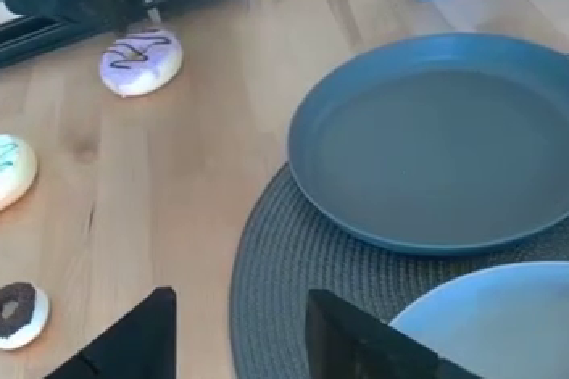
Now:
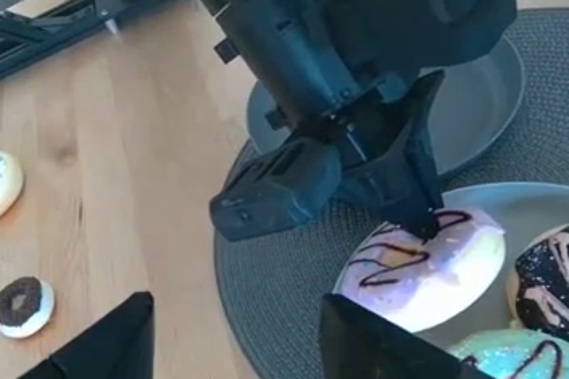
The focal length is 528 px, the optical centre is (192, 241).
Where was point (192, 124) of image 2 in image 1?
[226, 136]
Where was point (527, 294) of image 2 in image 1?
out of view
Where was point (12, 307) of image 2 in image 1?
[1, 314]
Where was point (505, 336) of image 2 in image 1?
out of view
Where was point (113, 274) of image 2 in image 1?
[117, 293]
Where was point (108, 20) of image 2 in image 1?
[151, 8]
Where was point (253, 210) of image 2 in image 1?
moved
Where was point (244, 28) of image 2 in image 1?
moved
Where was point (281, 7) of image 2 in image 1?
moved
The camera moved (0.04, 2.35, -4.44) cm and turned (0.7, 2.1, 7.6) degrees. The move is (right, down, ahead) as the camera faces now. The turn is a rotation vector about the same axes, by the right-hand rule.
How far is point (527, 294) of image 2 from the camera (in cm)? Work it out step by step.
In image 1: out of view, so can't triangulate
Estimated depth ≈ 26.0 cm
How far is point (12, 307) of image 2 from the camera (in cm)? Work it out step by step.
In image 1: (1, 314)
Lens distortion: small
Corrected for the turn = (1, 314) rotated by (-0.7, -2.1, -7.6) degrees = (-10, 348)
Parallax in y = 348 - 307 = 41 px
Pixels from centre = 348 - 241 = 107 px
Depth = (focal length * move down - pixels from centre * move ahead) / parallax = (528 * 2.35 - 107 * (-4.44)) / 41 = (1240.8 - (-475.08)) / 41 = 1715.88 / 41 = 41.9 cm
